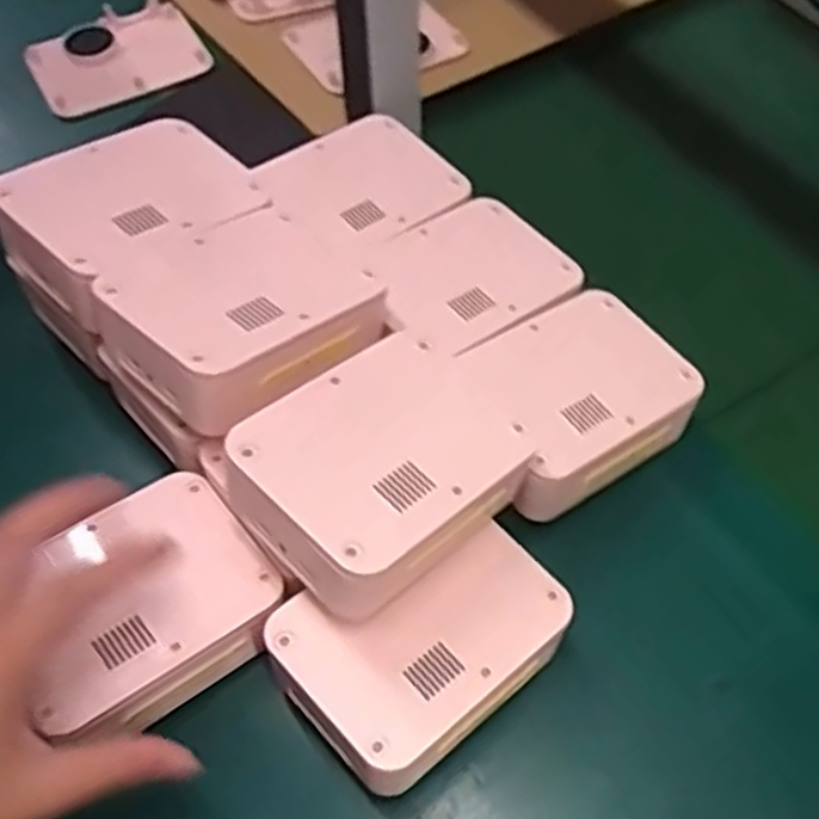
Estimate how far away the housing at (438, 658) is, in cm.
45.6
